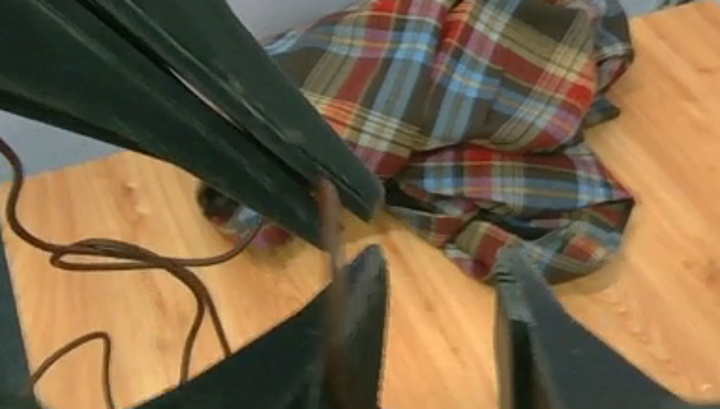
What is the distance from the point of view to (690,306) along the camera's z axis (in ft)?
1.883

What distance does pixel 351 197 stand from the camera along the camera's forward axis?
0.404ft

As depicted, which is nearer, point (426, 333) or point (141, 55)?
point (141, 55)

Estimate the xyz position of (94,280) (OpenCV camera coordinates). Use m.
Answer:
(-0.178, 0.051, 0.585)

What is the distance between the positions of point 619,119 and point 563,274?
0.202m

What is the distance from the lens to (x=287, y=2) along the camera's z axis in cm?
66.9

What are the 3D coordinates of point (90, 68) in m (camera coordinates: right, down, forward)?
(-0.030, -0.016, 0.097)

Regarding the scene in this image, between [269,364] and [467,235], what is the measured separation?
1.631 feet

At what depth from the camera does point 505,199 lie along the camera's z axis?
0.566 meters

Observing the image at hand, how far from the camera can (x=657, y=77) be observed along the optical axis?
2.408ft

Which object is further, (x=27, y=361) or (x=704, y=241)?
(x=704, y=241)

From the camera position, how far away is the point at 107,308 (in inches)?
22.53

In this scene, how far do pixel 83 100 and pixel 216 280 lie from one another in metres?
0.496

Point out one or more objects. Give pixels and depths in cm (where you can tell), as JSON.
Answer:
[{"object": "cable", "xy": [334, 282]}, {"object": "plaid cloth", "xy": [477, 111], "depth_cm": 55.9}]

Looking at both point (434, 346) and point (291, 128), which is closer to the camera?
point (291, 128)

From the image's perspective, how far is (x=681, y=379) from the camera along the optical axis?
536 mm

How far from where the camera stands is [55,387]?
537mm

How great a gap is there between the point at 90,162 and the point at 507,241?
0.327m
